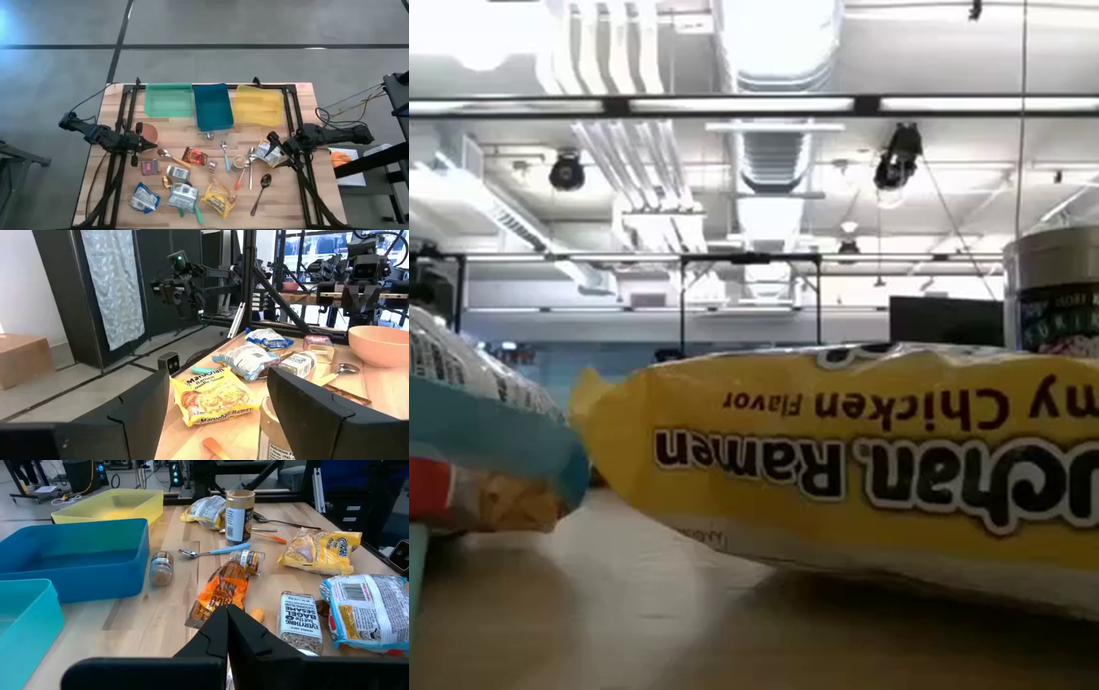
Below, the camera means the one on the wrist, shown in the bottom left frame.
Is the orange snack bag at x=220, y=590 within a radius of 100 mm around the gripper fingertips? No
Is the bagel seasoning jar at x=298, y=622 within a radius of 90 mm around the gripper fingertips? No
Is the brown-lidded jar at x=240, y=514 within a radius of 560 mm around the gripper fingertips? Yes
